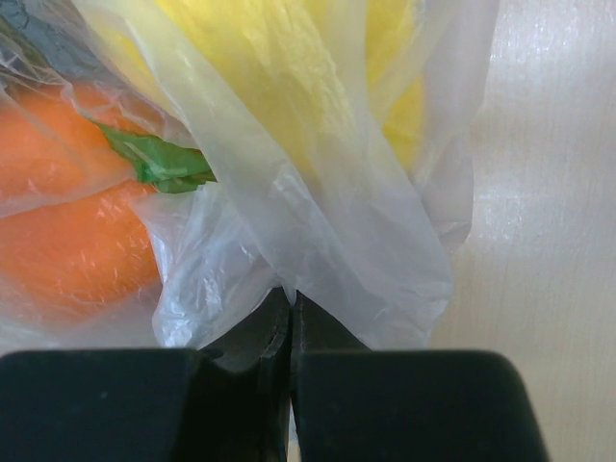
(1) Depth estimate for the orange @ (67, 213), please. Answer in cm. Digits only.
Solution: 14
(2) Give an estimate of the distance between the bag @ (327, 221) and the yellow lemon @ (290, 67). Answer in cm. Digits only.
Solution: 5
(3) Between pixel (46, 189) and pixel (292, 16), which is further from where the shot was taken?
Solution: pixel (46, 189)
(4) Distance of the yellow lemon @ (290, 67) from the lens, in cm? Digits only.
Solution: 12
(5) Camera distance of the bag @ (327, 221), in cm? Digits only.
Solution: 13
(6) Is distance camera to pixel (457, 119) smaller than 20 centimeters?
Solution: yes
